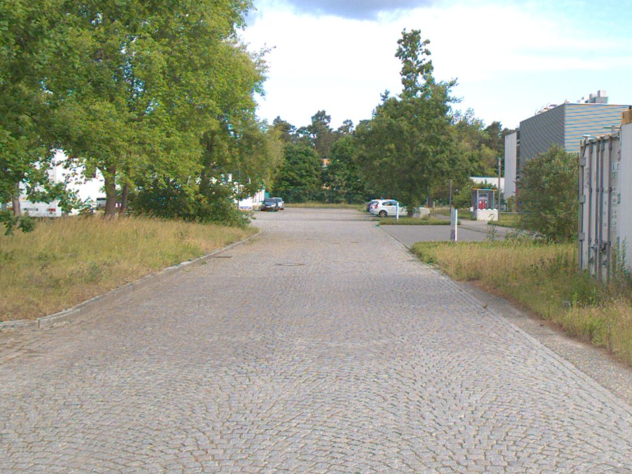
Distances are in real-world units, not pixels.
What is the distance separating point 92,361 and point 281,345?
6.63ft

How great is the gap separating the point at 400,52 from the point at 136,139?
42172 mm

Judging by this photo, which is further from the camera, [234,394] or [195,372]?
[195,372]

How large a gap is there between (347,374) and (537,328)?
397 centimetres

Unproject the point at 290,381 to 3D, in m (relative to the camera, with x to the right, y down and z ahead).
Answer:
(-0.23, 1.23, 7.99)

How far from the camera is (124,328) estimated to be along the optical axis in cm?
1172

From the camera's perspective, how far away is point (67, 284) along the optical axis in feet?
46.9

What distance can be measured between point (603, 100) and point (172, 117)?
181 ft

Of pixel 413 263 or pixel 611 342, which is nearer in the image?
pixel 611 342

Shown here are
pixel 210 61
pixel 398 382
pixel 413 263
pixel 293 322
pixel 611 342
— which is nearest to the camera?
pixel 398 382

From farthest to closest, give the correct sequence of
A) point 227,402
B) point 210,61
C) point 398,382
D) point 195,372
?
point 210,61 > point 195,372 > point 398,382 > point 227,402

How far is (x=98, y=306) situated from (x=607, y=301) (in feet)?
24.2

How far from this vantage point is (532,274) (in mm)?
15774

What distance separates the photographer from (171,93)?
33.8m

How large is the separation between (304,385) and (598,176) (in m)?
8.60

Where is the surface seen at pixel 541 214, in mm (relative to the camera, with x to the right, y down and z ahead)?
(7378, -709, 28501)

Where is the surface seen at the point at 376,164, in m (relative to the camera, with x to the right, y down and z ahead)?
(4.43, -5.00, 63.92)

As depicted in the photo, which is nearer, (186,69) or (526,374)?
(526,374)

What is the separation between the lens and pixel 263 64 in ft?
128

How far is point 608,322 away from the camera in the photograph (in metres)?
9.84

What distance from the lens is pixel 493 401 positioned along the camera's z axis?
7.04 meters

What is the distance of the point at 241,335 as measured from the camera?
10764 mm

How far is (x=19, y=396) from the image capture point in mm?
7691
